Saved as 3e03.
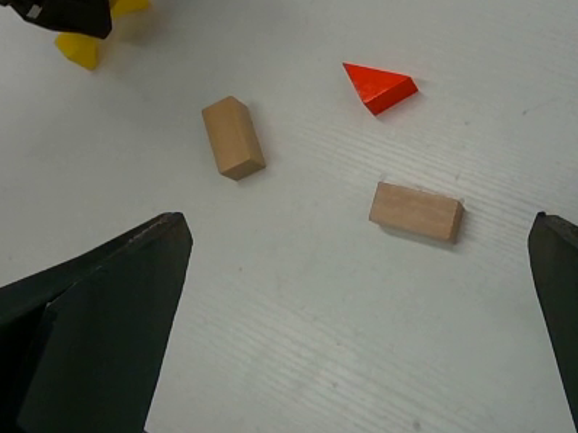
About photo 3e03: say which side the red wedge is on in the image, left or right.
right
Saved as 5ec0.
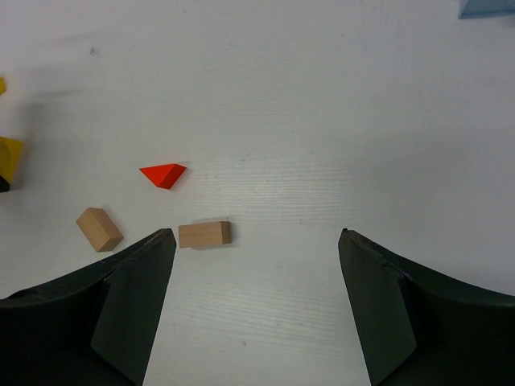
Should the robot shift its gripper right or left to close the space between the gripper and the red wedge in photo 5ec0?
left
